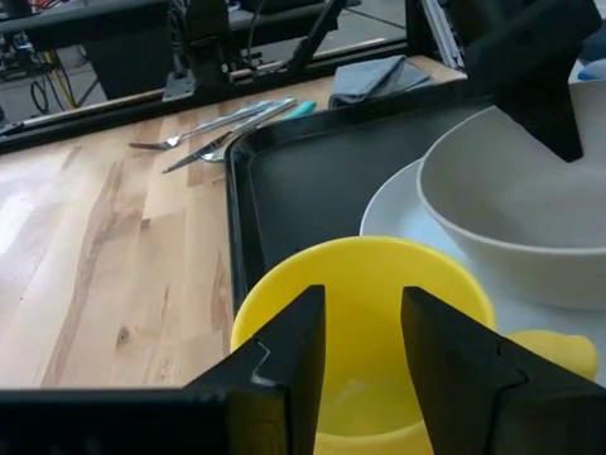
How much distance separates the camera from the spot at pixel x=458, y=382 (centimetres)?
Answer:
Approximately 6.9cm.
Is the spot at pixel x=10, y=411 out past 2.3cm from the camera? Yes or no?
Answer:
yes
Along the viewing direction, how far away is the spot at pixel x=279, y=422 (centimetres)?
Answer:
The depth is 5.3cm.
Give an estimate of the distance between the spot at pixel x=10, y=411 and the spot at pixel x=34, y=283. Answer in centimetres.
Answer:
37.8cm
